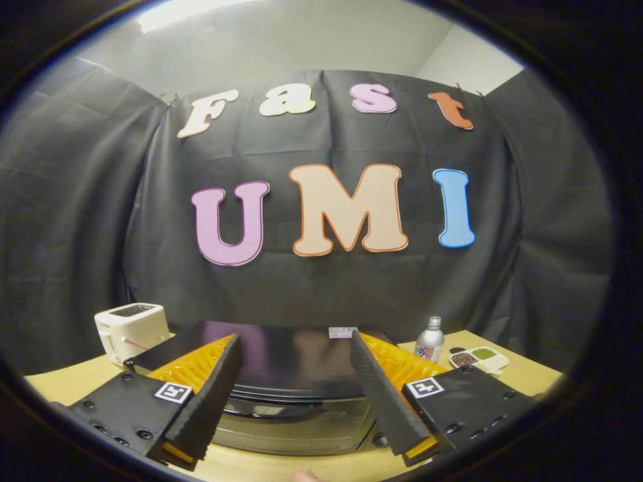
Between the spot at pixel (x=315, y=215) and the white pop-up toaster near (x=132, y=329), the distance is 596 mm.
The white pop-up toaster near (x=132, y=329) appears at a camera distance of 307 mm.
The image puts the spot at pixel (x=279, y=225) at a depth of 645 mm.
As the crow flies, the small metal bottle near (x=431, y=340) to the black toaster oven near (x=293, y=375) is 307 mm.
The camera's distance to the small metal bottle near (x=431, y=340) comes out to 362 mm.
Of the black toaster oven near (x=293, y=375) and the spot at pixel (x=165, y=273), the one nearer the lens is the black toaster oven near (x=293, y=375).
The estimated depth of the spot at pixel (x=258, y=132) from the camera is 694 mm.
